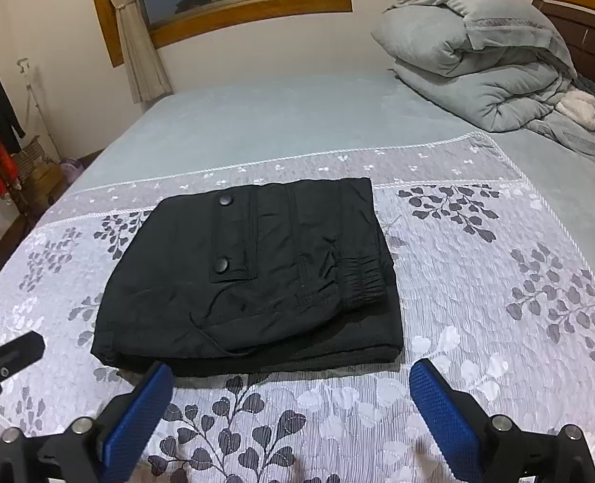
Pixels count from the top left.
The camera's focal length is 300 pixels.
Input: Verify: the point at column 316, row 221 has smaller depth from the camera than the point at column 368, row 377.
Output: No.
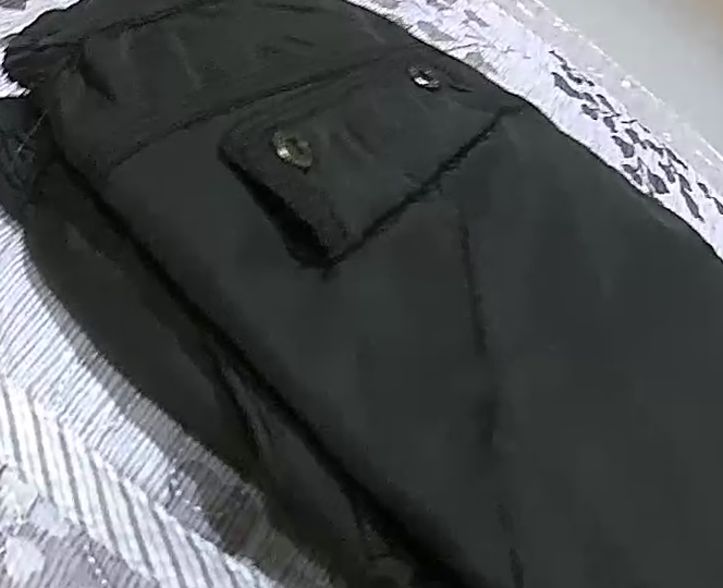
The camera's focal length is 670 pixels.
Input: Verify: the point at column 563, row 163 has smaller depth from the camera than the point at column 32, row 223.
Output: No.
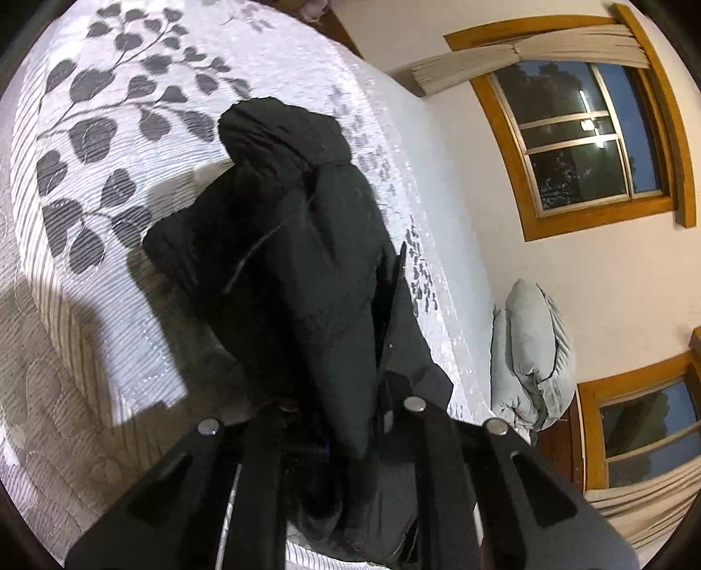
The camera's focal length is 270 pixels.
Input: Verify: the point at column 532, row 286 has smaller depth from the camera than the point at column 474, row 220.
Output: Yes.
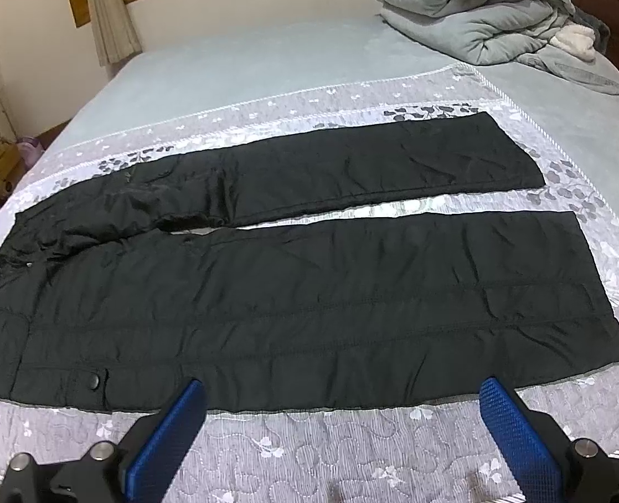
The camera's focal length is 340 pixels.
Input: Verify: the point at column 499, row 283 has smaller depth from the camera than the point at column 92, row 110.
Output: Yes.
